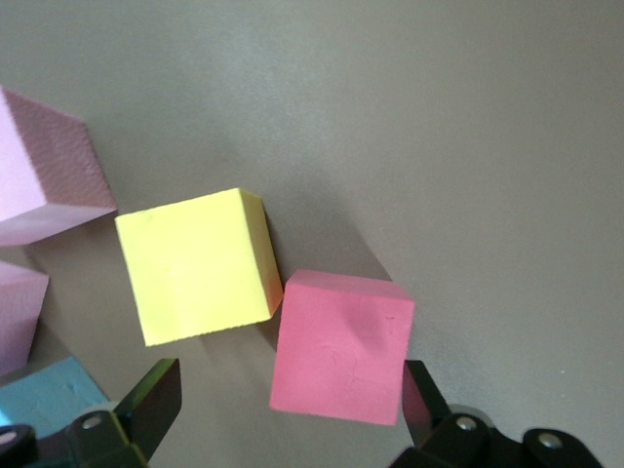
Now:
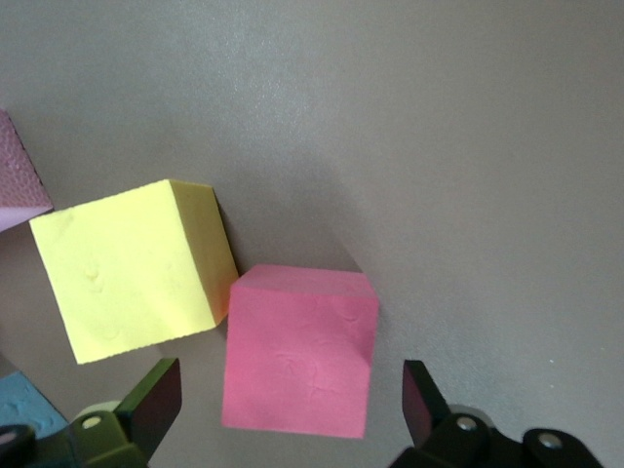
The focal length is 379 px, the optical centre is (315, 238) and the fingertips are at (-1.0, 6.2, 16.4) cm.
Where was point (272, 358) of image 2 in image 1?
[318, 348]
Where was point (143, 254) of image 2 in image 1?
[212, 252]
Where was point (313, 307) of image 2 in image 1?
[357, 305]
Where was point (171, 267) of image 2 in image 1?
[235, 265]
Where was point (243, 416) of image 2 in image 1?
[290, 400]
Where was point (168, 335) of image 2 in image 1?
[228, 324]
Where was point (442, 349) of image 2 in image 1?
[461, 355]
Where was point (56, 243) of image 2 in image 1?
[136, 238]
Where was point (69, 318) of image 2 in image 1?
[144, 304]
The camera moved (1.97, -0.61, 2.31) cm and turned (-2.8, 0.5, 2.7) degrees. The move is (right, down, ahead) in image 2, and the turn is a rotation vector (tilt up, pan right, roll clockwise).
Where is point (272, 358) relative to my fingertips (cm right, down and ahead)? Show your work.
In image 1: (318, 348)
Lens distortion: small
Without the rotation = (318, 348) rotated by (2.8, -0.5, -2.7) degrees = (319, 328)
Disparity in x = 319 − 272 = 47 px
Pixels from centre = 319 − 315 = 4 px
Depth = (focal length × move right − pixels from centre × move ahead) / disparity = (379 × 1.97 − 4 × 2.31) / 47 = (746.63 − 9.24) / 47 = 737.39 / 47 = 15.7 cm
Right of the camera = (x − centre x) × depth / focal length = (272 − 315) × 15.7 / 379 = -1.8 cm
Down from the camera = (y − centre y) × depth / focal length = (358 − 238) × 15.7 / 379 = 5.0 cm
Offset = (right, down, depth) − fingertips = (-1.8, 5.0, 15.7) − (-1.0, 6.2, 16.4) = (-0.8, -1.2, -0.7) cm
Between the fingers? maybe
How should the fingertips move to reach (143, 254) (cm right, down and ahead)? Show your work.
In image 1: (212, 252)
Lens distortion: small
Without the rotation = (212, 252) rotated by (2.8, -0.5, -2.7) degrees = (209, 238)
Disparity in x = 209 − 143 = 66 px
Pixels from centre = 209 − 315 = -106 px
Depth = (focal length × move right − pixels from centre × move ahead) / disparity = (379 × 1.97 − (-106) × 2.31) / 66 = (746.63 − (-244.86)) / 66 = 991.49 / 66 = 15.0 cm
Right of the camera = (x − centre x) × depth / focal length = (143 − 315) × 15.0 / 379 = -6.8 cm
Down from the camera = (y − centre y) × depth / focal length = (254 − 238) × 15.0 / 379 = 0.6 cm
Offset = (right, down, depth) − fingertips = (-6.8, 0.6, 15.0) − (-1.0, 6.2, 16.4) = (-5.8, -5.6, -1.4) cm
Between the fingers? no
